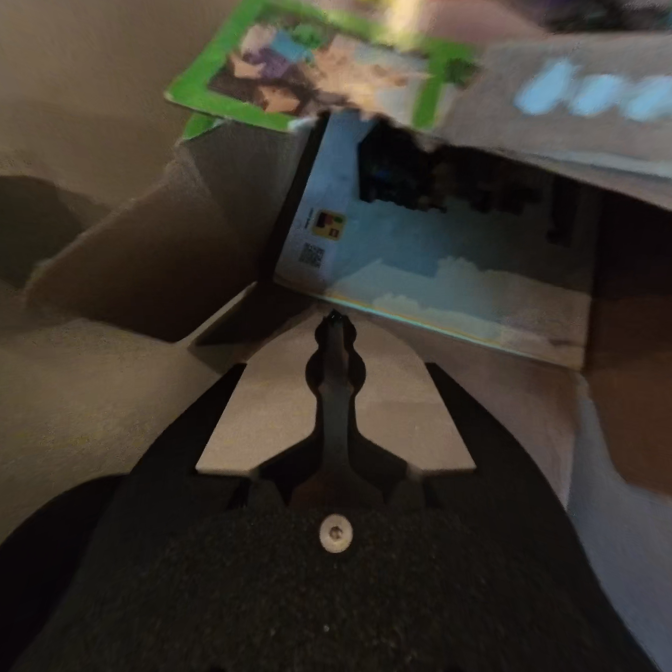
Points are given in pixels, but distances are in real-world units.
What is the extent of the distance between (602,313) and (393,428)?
6.27 inches

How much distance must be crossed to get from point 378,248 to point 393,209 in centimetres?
2.8

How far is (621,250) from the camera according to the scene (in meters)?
0.15

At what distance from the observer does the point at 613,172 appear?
0.225ft

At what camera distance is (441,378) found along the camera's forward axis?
0.293 feet

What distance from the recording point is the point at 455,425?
74mm

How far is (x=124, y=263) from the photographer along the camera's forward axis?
86mm

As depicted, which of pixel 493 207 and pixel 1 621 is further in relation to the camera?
pixel 493 207

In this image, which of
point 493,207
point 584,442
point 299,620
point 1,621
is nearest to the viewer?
point 299,620

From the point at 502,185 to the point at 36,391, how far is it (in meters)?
0.29

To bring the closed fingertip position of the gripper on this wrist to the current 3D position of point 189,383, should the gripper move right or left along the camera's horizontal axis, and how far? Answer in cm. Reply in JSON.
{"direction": "left", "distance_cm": 7.8}

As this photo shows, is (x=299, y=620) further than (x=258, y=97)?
No

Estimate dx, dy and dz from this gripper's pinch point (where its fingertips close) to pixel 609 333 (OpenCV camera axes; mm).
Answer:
(145, 7, 5)

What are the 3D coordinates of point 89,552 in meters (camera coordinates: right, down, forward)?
(-0.044, 0.039, 0.051)

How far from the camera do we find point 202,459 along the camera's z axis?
0.216ft

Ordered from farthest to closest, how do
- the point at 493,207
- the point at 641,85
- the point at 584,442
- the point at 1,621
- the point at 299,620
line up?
1. the point at 493,207
2. the point at 584,442
3. the point at 1,621
4. the point at 641,85
5. the point at 299,620

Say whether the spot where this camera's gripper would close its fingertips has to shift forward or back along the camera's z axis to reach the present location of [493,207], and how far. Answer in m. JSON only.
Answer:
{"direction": "forward", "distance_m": 0.028}

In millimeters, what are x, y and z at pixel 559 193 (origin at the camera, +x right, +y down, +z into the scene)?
(139, -89, 176)

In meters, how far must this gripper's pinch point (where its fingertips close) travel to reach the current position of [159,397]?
0.10

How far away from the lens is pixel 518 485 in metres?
0.06

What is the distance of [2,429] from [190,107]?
7.19 inches

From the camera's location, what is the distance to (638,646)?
4.1cm

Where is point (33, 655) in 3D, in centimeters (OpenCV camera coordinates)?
(-4.3, 4.6, 4.1)

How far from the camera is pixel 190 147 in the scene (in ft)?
0.24

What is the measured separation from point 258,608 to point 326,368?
0.11m

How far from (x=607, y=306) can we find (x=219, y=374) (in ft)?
0.70

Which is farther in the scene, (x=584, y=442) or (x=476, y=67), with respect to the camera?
(x=584, y=442)
